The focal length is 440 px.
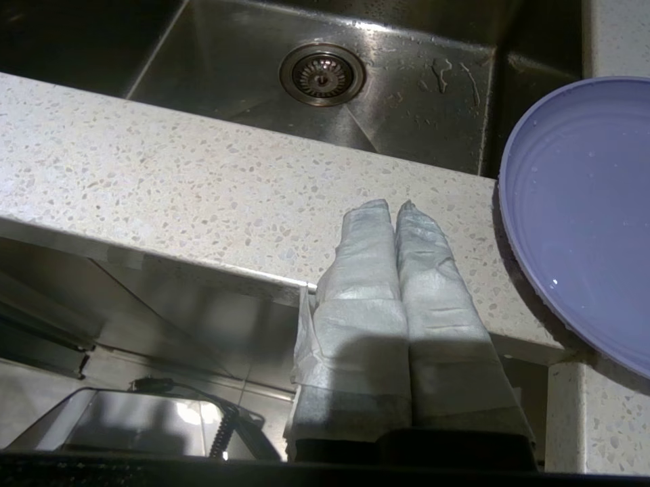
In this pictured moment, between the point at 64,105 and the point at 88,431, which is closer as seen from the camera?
the point at 64,105

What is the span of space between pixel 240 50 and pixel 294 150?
404 mm

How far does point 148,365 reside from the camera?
3.444 feet

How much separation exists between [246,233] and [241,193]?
27 mm

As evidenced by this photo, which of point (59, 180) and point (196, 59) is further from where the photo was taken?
point (196, 59)

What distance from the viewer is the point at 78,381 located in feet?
3.434

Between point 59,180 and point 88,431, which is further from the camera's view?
point 88,431

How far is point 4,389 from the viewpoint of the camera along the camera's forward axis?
1.046 m

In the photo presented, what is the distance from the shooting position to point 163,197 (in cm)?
25.9

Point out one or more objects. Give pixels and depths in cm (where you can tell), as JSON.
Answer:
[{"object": "coiled cable", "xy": [222, 438]}, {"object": "lilac plate", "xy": [644, 229], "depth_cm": 24.5}]

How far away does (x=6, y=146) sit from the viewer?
0.905 ft

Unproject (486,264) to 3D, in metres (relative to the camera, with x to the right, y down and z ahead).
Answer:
(0.092, 0.012, 0.242)

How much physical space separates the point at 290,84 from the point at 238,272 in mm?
409

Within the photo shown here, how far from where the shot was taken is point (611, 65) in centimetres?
30.6

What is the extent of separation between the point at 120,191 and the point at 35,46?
11.25 inches

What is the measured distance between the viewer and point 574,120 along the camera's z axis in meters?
0.264

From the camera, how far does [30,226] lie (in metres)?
0.256

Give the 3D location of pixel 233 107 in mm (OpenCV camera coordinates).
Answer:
(-116, -173, 564)
